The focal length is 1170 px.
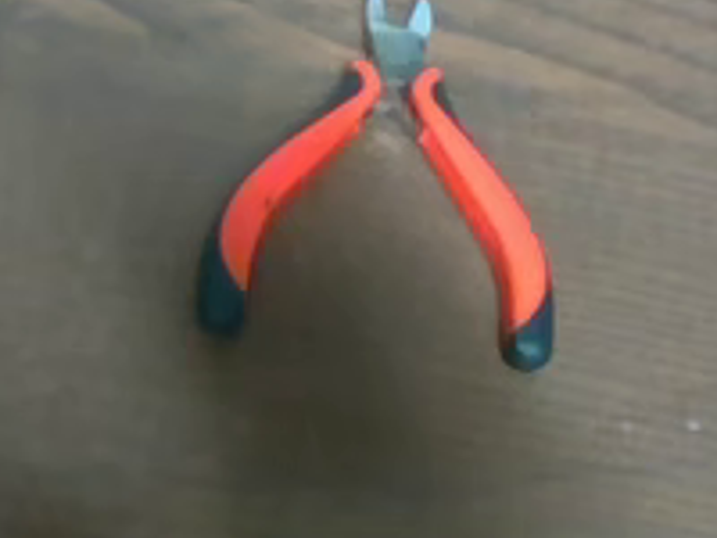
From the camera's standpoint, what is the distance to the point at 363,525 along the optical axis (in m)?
0.257

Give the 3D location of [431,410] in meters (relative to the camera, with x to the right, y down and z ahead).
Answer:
(0.017, 0.034, 0.274)

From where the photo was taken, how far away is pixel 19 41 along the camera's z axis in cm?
29.9

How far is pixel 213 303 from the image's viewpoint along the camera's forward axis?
271 millimetres

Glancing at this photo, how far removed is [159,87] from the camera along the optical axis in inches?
11.83

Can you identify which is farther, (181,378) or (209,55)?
(209,55)

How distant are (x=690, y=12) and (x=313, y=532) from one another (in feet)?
0.623

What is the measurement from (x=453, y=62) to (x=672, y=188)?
67 mm

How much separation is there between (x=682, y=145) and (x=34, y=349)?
180 millimetres

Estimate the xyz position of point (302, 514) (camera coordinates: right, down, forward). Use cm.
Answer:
(-1.3, 5.5, 25.6)

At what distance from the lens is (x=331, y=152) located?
294 mm

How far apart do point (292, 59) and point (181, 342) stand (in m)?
0.086

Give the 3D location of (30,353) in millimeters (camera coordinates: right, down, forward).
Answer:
(-75, 19, 261)

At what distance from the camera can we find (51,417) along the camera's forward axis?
0.255 meters

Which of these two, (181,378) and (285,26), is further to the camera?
(285,26)

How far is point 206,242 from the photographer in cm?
27.9

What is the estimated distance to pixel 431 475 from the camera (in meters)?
0.266

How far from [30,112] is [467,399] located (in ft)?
0.419

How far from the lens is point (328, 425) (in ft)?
0.877

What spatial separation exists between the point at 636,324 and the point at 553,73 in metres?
0.075

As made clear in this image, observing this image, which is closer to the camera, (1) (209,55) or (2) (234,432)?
(2) (234,432)
